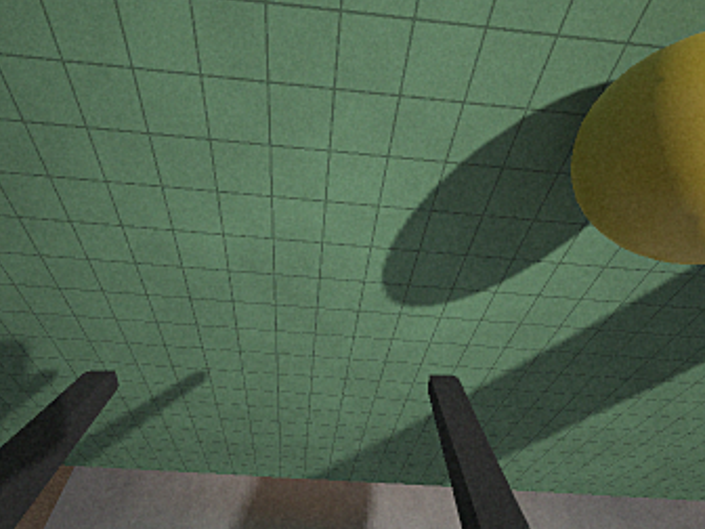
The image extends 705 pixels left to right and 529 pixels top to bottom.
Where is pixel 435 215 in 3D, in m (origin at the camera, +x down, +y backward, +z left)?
(-0.022, -0.175, -0.037)

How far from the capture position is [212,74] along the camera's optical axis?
5.28 inches

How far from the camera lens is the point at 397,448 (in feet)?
1.117

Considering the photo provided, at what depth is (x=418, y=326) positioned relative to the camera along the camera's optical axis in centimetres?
22.7

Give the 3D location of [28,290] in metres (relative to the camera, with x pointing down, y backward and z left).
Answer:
(0.015, -0.206, 0.179)

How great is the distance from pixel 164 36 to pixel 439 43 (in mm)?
91

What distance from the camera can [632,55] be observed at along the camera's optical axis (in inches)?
5.21

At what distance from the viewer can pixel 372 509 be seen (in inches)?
19.26

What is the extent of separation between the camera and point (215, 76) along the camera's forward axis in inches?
5.30

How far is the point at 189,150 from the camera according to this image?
15.3 cm

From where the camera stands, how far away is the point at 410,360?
250 mm

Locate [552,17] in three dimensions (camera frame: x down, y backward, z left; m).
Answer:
(-0.078, -0.125, -0.063)

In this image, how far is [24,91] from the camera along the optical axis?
0.137 m
